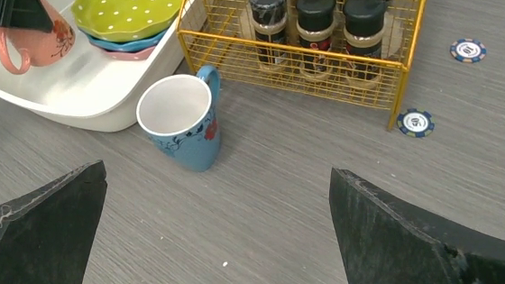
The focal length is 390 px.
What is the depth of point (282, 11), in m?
0.418
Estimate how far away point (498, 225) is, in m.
0.375
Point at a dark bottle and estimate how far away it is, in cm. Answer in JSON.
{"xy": [315, 6], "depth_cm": 39.6}
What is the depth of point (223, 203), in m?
0.450
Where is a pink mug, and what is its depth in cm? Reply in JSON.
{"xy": [41, 47], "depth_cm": 53.5}
